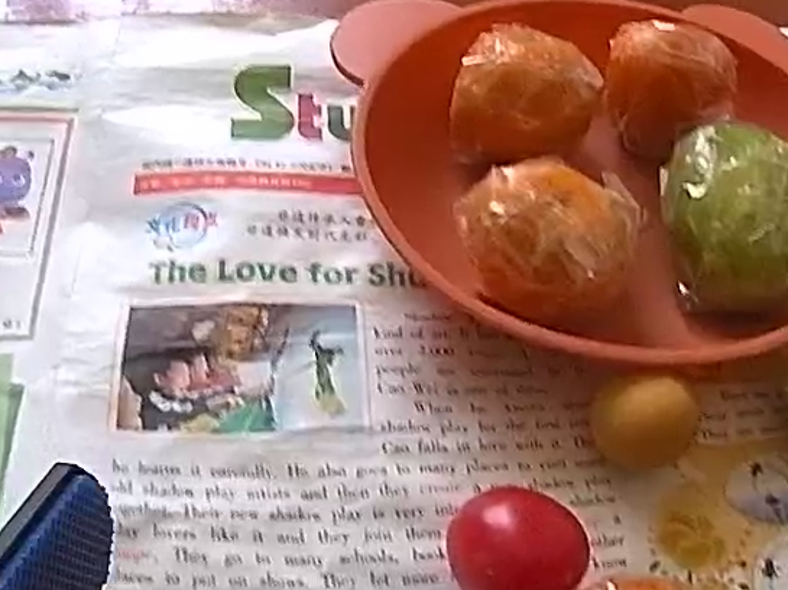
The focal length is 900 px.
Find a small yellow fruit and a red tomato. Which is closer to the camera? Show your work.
Small yellow fruit: at (647, 418), depth ≈ 19.9 cm
Red tomato: at (518, 548), depth ≈ 17.3 cm
Comparison: 17.3 < 19.9
Closer: red tomato
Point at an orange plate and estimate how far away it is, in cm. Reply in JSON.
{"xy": [396, 45], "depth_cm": 25.8}
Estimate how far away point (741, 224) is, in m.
0.222
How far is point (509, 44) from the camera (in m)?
0.245
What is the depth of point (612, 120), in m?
0.272
